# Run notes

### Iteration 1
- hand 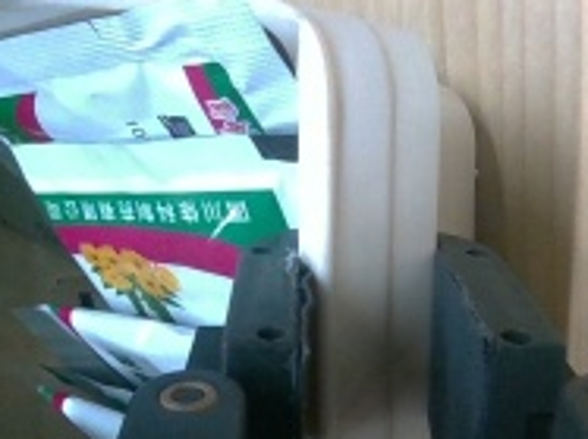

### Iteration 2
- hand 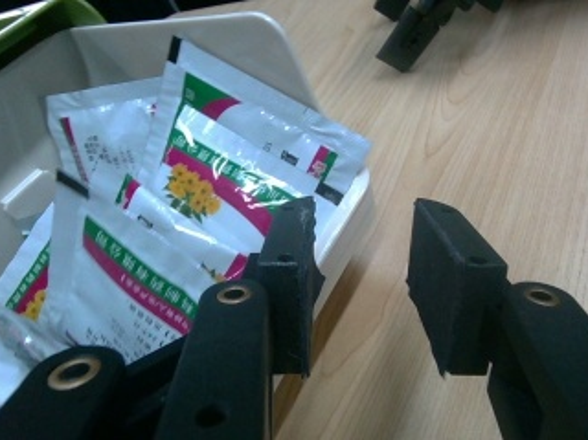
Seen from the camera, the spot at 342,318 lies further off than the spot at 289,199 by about 2.8 cm.
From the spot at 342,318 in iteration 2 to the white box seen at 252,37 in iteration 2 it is 11.8 cm.
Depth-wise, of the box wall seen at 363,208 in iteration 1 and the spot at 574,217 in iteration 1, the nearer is the box wall seen at 363,208 in iteration 1.
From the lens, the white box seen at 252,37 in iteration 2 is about 13.4 cm away.
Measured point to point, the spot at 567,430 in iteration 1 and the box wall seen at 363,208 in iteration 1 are 3.4 cm apart.
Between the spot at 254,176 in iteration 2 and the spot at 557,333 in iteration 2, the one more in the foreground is the spot at 557,333 in iteration 2.
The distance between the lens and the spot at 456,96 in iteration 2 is 23.9 cm.
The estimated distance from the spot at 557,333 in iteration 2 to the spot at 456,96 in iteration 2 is 21.3 cm.
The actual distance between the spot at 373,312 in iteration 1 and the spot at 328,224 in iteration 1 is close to 1.3 cm.
